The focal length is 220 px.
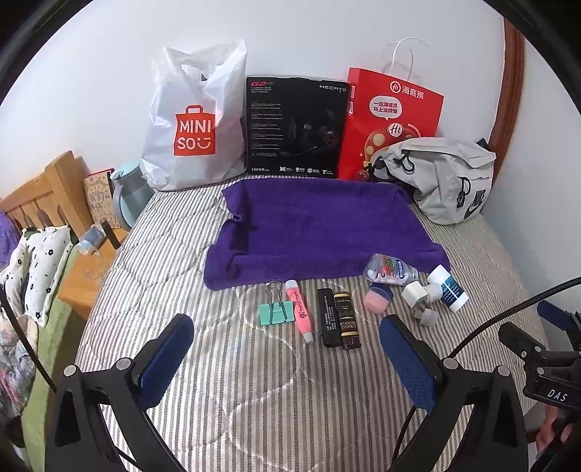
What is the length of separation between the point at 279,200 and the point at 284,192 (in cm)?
2.0

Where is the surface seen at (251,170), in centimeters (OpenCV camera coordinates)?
(-8.4, -19.4, 49.6)

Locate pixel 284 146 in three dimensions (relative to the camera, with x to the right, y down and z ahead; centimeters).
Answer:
(-0.6, -23.3, 45.4)

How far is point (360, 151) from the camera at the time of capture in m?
0.44

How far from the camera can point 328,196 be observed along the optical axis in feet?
1.44

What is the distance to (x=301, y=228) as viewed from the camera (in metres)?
0.38

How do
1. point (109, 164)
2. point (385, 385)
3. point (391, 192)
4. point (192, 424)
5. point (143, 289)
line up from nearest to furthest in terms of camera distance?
point (192, 424)
point (385, 385)
point (143, 289)
point (391, 192)
point (109, 164)

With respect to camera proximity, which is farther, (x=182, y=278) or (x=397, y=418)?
(x=182, y=278)

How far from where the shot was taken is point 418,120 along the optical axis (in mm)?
370

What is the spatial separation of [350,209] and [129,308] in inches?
16.76

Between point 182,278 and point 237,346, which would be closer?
point 237,346

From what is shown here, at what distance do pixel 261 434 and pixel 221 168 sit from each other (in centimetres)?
47.0

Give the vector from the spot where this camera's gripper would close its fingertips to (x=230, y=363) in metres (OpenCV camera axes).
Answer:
(-0.064, 0.091, 0.094)

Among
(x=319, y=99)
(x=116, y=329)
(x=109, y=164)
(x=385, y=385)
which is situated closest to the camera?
(x=385, y=385)

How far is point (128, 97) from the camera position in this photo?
14.30 inches

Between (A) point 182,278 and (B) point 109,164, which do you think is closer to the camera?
(A) point 182,278

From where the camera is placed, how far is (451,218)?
389 millimetres

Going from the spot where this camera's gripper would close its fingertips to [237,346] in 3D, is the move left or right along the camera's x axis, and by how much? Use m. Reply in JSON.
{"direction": "left", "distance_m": 0.058}

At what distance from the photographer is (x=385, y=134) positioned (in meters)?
0.40

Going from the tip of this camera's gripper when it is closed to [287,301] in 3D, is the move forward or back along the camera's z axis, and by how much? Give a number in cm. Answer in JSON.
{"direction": "forward", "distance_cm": 13.6}

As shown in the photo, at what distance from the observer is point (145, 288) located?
0.29 metres

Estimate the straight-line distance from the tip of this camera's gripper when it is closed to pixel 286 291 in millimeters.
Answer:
160

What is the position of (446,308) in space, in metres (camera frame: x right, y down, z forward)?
(0.251, 0.088, 0.276)

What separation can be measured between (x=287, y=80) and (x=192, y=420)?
55.5 cm

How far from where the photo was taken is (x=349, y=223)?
1.283 ft

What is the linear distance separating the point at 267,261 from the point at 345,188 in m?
0.26

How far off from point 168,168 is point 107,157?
1.091ft
